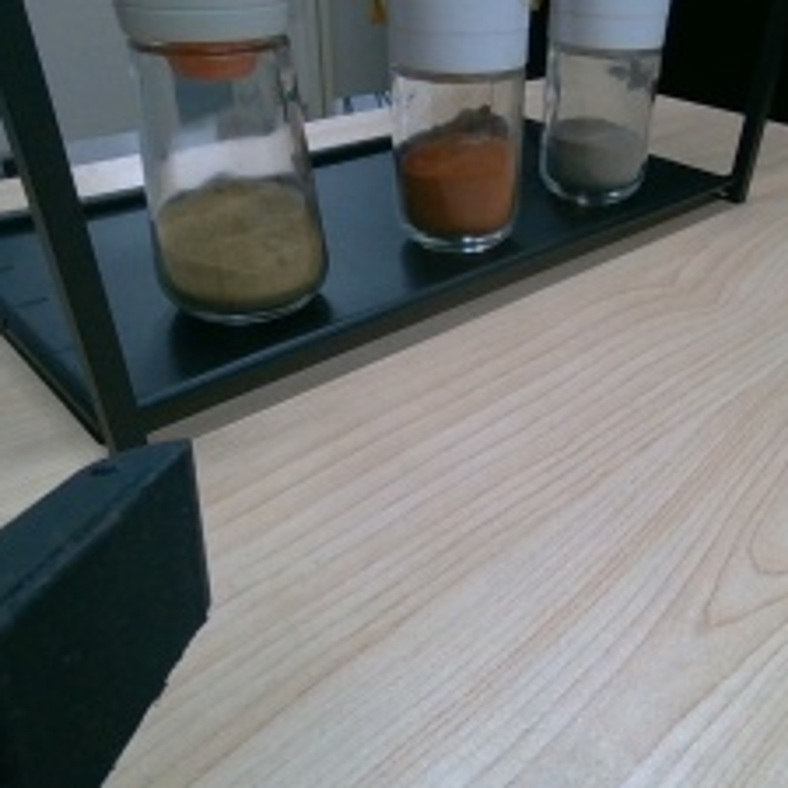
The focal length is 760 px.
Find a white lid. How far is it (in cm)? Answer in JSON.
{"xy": [453, 36], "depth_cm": 33.5}
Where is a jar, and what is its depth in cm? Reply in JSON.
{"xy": [225, 162], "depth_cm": 28.3}
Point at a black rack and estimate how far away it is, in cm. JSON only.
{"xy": [106, 323], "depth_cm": 23.4}
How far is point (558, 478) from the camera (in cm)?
26.4
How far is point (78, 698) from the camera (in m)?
0.067
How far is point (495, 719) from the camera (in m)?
0.186
